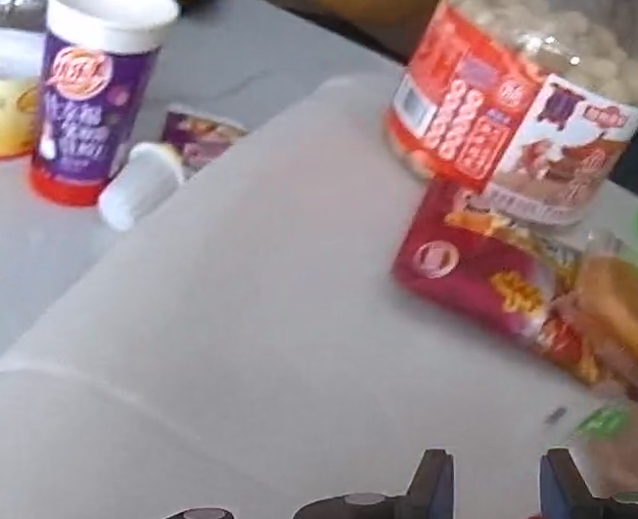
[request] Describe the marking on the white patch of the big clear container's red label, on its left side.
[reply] It is a barcode made of dark vertical lines.
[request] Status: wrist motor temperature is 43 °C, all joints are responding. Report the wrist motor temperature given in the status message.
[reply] The wrist motor temperature is 43 °C.
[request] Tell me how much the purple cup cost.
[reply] I can't tell the cup's price from the photo.
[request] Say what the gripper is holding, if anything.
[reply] Nothing
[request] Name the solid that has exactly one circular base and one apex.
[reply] A cone
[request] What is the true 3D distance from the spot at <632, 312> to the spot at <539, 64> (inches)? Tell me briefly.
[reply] Just about 4.6 in.
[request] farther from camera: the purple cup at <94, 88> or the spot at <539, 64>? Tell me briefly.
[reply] The purple cup, by depth.
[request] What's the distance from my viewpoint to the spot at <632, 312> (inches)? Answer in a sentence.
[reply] The depth is 10.2 in.
